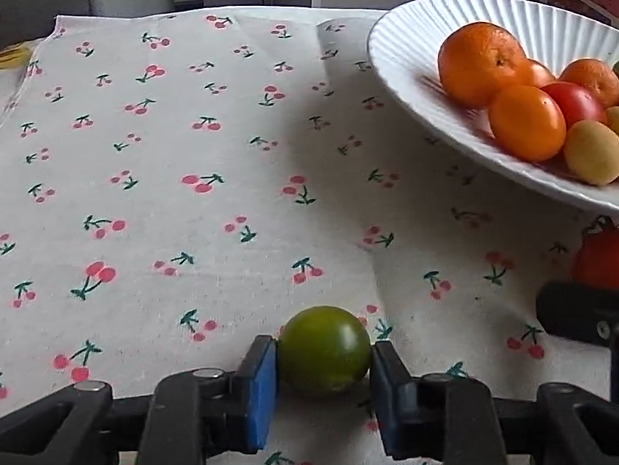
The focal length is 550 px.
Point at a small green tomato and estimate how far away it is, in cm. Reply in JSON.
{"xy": [325, 360], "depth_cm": 14.2}
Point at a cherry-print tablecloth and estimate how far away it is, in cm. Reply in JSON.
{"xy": [164, 179], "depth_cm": 22.7}
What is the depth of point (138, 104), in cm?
27.1
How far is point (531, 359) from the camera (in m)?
0.171
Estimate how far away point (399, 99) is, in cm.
20.3
